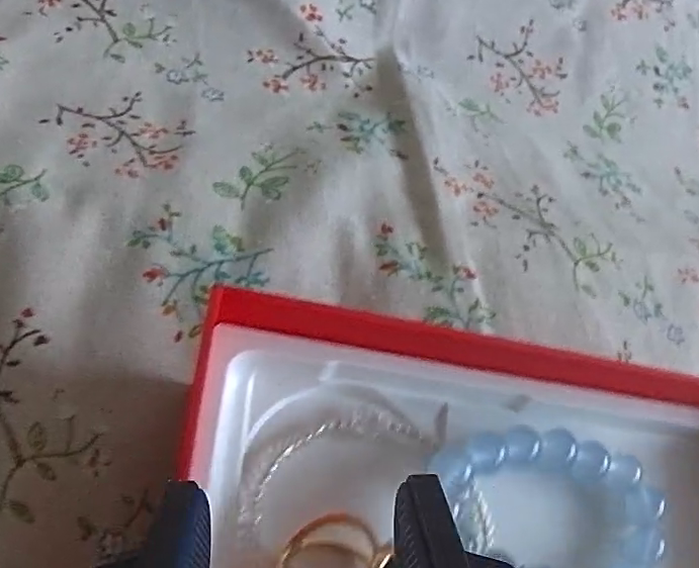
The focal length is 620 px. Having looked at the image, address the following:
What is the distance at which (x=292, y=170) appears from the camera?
0.274 metres

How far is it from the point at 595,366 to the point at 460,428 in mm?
40

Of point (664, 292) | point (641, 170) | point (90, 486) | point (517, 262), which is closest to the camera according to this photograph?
point (90, 486)

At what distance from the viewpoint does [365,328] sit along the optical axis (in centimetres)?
18.0

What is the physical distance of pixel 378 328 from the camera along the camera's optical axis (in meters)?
0.180

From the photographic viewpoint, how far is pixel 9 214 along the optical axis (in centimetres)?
22.0

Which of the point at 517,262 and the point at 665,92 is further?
the point at 665,92

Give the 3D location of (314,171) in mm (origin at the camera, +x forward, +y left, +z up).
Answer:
(275, 13, 42)

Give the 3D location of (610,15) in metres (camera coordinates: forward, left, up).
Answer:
(0.381, -0.149, 0.152)

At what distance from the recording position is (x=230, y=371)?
0.176 m

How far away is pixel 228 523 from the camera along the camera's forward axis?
162 millimetres

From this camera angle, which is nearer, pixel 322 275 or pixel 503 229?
pixel 322 275

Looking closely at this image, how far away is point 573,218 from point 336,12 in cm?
14.6

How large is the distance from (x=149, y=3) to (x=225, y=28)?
0.124ft

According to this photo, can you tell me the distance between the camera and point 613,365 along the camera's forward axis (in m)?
0.191

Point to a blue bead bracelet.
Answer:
(600,476)

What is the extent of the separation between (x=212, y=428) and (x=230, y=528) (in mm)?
24

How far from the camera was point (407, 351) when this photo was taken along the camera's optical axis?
187 mm

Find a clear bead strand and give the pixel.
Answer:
(308, 436)
